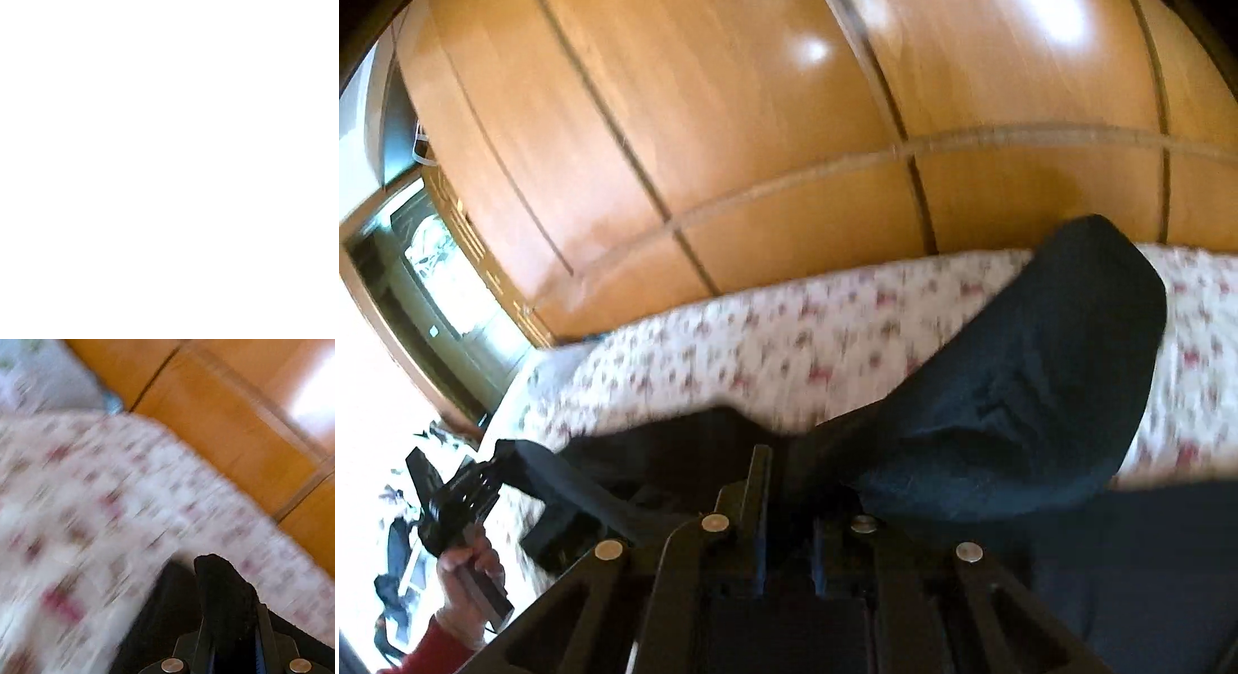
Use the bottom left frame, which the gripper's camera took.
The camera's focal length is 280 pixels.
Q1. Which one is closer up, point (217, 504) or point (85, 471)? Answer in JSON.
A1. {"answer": "point (85, 471)"}

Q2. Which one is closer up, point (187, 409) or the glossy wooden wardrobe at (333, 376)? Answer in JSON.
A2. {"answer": "glossy wooden wardrobe at (333, 376)"}

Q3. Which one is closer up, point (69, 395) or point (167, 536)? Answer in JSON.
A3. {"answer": "point (167, 536)"}

